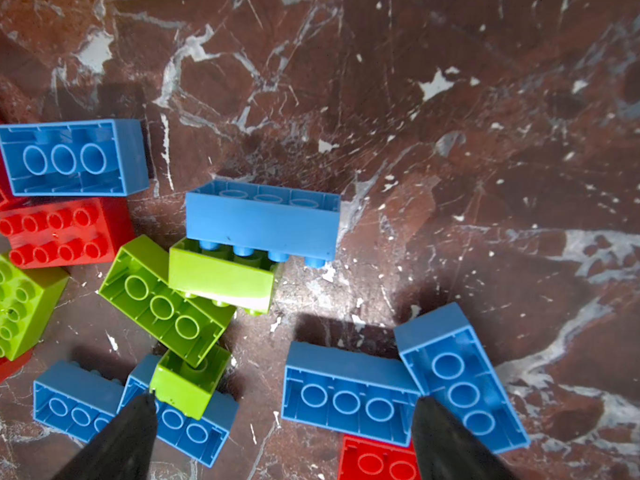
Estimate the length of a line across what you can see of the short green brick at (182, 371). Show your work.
Real size: about 3.2 cm
Edge pixels: (160, 360), (215, 387)
Size in the image = sqrt((215 - 160)^2 + (387 - 360)^2) = 61 px
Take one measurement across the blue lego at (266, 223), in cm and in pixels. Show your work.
Real size: about 6.3 cm
Edge pixels: (186, 213), (337, 232)
Size in the image = sqrt((337 - 186)^2 + (232 - 213)^2) = 152 px
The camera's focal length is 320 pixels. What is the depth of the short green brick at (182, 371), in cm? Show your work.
Depth = focal length * real size / size in the image = 320 * 3.2 / 61 = 16.8 cm
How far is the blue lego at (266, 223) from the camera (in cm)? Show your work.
Depth = focal length * real size / size in the image = 320 * 6.3 / 152 = 13.3 cm
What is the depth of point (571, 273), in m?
0.14
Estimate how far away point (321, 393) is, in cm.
16.3
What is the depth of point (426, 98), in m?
0.13
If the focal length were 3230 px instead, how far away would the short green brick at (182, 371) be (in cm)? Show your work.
Depth = focal length * real size / size in the image = 3230 * 3.2 / 61 = 169.4 cm
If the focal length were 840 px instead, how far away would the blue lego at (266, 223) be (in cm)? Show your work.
Depth = focal length * real size / size in the image = 840 * 6.3 / 152 = 34.8 cm
